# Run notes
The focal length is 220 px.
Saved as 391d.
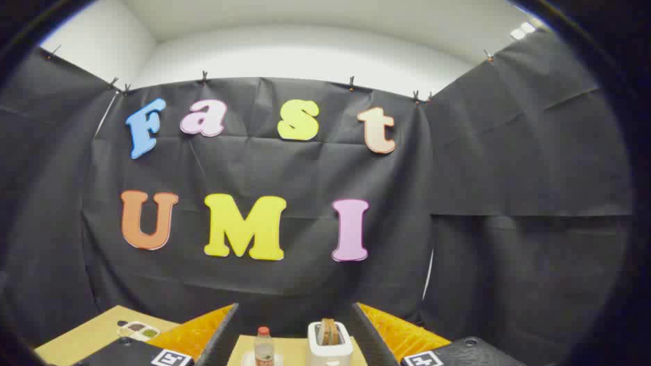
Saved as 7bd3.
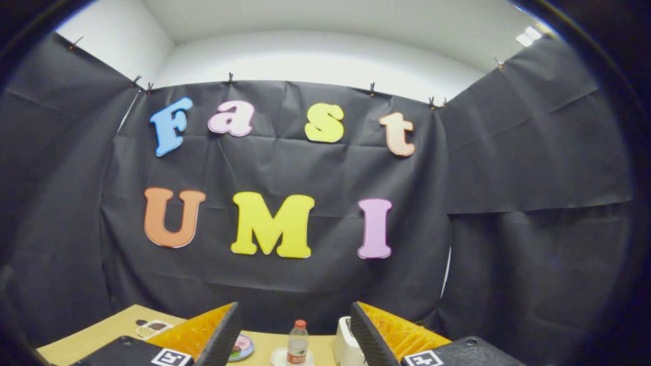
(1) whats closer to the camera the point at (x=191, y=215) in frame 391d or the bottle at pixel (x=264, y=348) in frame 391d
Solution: the bottle at pixel (x=264, y=348) in frame 391d
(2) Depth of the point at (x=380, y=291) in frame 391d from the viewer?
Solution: 92.0cm
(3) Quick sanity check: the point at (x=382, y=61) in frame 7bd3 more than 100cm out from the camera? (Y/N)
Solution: Y
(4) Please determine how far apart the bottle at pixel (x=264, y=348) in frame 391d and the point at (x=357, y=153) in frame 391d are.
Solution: 99.4cm
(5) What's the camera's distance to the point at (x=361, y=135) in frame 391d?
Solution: 110.7cm
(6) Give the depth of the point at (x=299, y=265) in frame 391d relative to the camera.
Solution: 90.2cm
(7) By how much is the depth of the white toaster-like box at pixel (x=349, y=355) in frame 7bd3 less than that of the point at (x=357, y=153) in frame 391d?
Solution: 64.1cm
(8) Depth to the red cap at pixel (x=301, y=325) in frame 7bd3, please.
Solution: 48.3cm
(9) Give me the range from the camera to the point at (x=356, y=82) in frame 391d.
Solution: 119.2cm
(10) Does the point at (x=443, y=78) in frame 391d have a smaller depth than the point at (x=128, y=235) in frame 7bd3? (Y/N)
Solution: N
